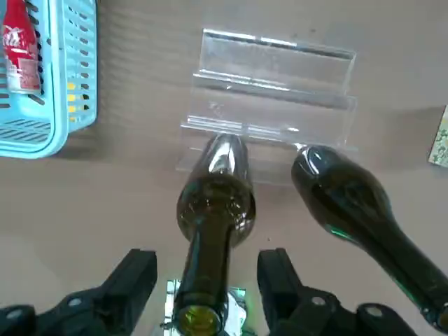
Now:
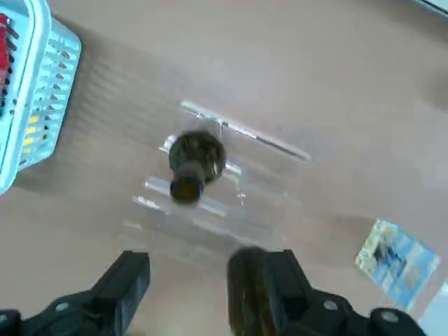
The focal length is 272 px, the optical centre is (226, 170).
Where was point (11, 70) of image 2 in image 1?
[40, 46]
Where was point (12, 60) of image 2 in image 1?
[38, 36]
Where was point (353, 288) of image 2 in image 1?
[434, 190]
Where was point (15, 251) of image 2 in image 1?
[88, 223]
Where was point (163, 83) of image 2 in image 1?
[182, 16]
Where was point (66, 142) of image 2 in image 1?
[105, 104]
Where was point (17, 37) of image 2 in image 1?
[36, 10]
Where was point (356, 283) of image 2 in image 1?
[436, 183]
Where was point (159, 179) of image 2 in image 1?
[200, 119]
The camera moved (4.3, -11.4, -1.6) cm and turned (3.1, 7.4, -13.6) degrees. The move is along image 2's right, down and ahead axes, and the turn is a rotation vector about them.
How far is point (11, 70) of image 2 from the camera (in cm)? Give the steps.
Match in image 1: (40, 46)
Lens distortion: small
Without the rotation = (40, 46) rotated by (-3.1, -7.4, 13.6) degrees = (27, 6)
Shift in y = 6 − 70 = -64 px
Pixels from centre = 6 − 170 = -164 px
Depth = (focal length × move down − pixels from centre × move ahead) / shift = (272 × (-11.4) − (-164) × (-1.6)) / (-64) = (-3100.8 − 262.4) / (-64) = -3363.2 / (-64) = 52.5 cm
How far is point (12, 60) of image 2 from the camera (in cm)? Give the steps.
Match in image 1: (38, 36)
Lens distortion: small
Without the rotation = (38, 36) rotated by (-3.1, -7.4, 13.6) degrees = (27, -5)
Shift in y = -5 − 60 = -65 px
Pixels from centre = -5 − 170 = -175 px
Depth = (focal length × move down − pixels from centre × move ahead) / shift = (272 × (-11.4) − (-175) × (-1.6)) / (-65) = (-3100.8 − 280) / (-65) = -3380.8 / (-65) = 52.0 cm
